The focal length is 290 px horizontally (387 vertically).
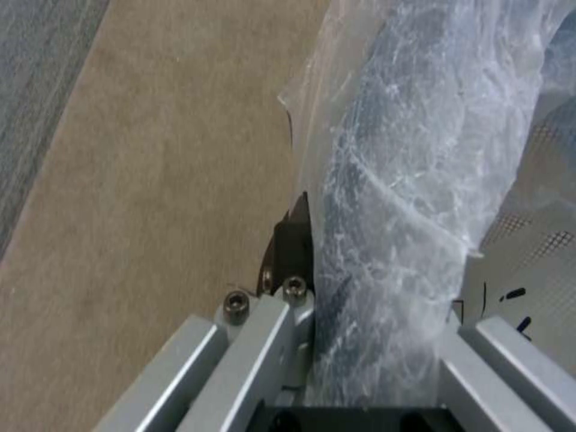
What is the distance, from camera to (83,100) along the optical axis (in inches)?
19.35

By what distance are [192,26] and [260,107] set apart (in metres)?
0.194

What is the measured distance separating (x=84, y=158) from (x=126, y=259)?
15.4 centimetres

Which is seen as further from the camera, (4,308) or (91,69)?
(91,69)

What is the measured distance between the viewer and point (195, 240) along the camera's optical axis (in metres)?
0.435

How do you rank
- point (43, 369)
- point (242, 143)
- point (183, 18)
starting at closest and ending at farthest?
1. point (43, 369)
2. point (242, 143)
3. point (183, 18)

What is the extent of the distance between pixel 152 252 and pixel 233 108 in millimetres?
225

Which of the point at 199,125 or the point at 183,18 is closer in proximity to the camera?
the point at 199,125

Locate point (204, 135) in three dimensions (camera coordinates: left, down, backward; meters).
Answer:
(0.145, -0.105, -0.490)

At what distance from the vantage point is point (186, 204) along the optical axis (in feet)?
1.480

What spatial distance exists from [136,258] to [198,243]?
0.293 ft

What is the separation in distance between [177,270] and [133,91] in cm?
26.3

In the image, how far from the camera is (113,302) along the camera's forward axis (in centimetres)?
39.9

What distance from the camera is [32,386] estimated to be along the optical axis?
362mm

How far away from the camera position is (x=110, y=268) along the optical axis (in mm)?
412

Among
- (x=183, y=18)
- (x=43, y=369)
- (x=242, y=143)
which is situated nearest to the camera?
(x=43, y=369)

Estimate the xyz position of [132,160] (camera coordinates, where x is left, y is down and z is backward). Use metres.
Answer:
(0.253, -0.071, -0.465)

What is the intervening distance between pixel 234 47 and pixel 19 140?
0.375 meters

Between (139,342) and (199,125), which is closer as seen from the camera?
(139,342)

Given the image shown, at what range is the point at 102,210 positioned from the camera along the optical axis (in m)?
0.436

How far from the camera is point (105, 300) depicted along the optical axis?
15.69 inches

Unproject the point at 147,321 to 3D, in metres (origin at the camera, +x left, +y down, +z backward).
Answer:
(0.195, 0.104, -0.396)

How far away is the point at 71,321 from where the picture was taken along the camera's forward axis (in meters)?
0.387
